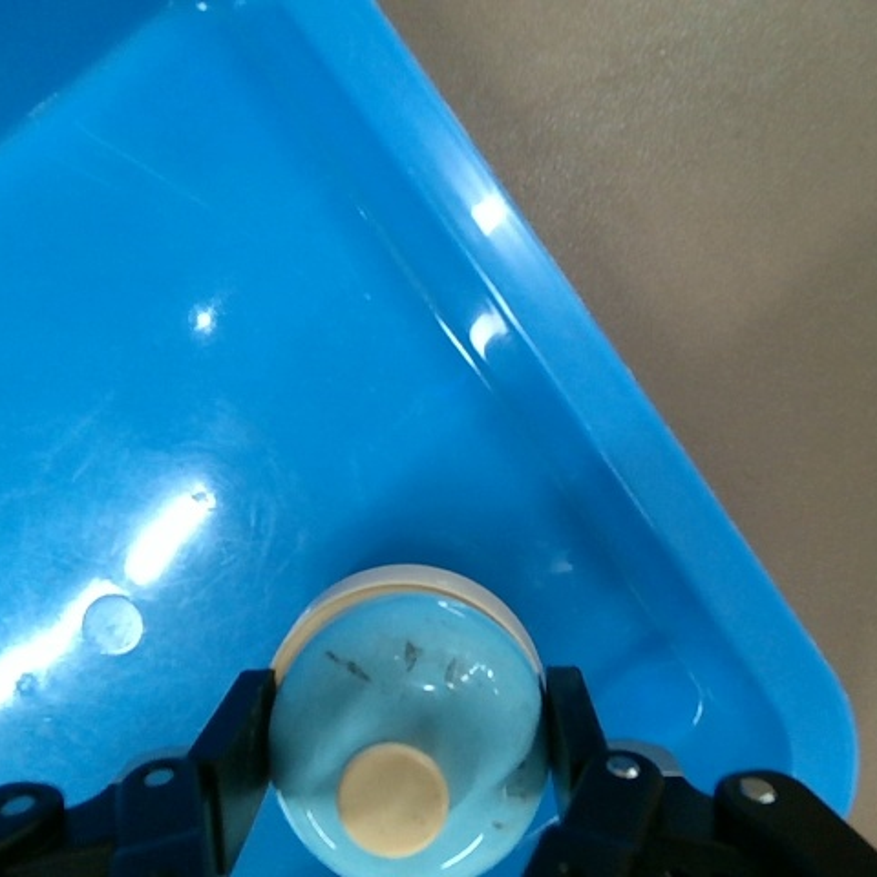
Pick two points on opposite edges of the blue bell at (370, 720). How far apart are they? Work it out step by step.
Actual span: about 5.2 cm
Edges: (269, 720), (541, 720)
Span in the image = 541 - 269 = 272 px
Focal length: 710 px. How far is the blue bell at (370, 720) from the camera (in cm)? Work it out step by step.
Depth = focal length * actual span / span in the image = 710 * 5.2 / 272 = 13.6 cm
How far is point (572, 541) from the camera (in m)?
0.17
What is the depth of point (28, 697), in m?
0.18
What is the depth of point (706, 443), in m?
0.17
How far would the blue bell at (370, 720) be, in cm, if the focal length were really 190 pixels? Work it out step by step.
Depth = focal length * actual span / span in the image = 190 * 5.2 / 272 = 3.6 cm
